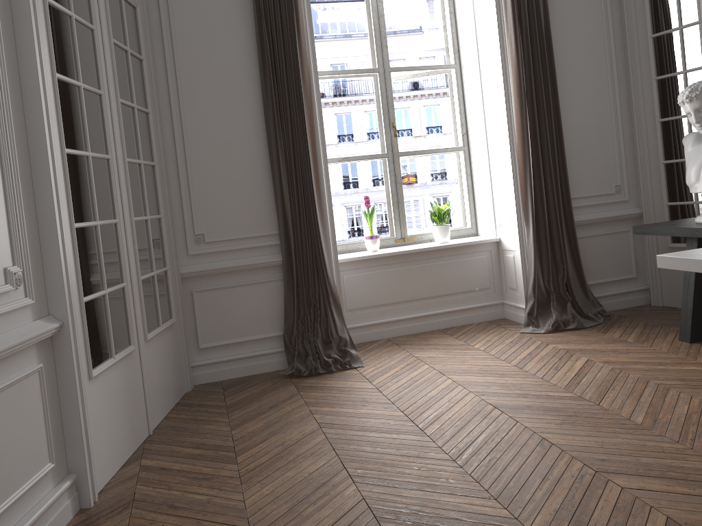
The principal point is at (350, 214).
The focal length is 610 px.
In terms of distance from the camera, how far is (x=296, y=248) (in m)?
4.24

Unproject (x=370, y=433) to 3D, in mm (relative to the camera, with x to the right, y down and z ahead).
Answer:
(96, 1080, 2981)

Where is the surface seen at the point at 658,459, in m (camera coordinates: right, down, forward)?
(1.22, 0.98, 2.40)

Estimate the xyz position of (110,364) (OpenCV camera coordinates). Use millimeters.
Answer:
(-1135, 714, 2864)

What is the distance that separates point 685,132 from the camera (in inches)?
183

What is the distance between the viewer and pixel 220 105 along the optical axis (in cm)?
421

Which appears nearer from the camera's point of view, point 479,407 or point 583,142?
point 479,407

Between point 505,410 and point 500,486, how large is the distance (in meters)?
0.79

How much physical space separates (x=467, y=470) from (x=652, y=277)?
325 cm

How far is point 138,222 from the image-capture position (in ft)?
11.3

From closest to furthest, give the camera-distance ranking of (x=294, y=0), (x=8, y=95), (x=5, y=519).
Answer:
(x=5, y=519), (x=8, y=95), (x=294, y=0)

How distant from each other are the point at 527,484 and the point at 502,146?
307 centimetres

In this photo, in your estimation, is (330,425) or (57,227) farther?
(330,425)

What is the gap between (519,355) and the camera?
4008 millimetres

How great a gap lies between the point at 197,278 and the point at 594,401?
8.50ft

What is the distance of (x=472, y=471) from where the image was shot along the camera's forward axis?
247cm

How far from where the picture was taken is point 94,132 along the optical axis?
300cm

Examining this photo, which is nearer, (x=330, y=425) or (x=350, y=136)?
(x=330, y=425)

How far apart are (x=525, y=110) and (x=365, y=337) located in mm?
2166

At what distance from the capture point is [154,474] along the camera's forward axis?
2773 millimetres

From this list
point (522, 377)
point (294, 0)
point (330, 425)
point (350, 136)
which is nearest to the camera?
point (330, 425)

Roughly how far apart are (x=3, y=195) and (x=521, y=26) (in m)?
3.84

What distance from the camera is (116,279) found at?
307cm
